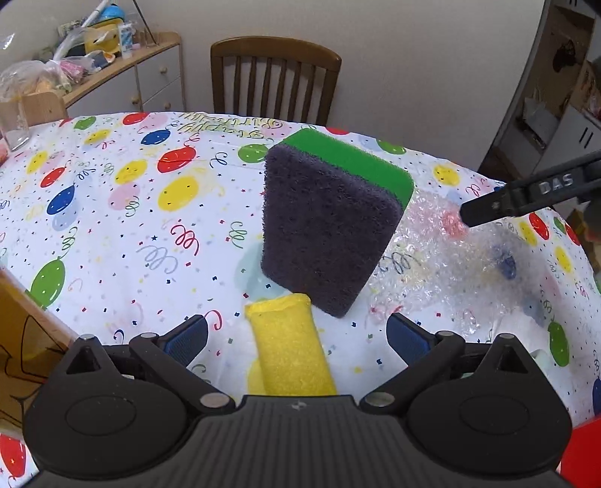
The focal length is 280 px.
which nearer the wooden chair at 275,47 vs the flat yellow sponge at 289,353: The flat yellow sponge.
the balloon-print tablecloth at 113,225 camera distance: 21.4 centimeters.
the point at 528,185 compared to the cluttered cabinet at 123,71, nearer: The point at 528,185.
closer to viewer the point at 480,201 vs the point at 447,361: The point at 447,361.
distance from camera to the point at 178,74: 79.3 centimeters.
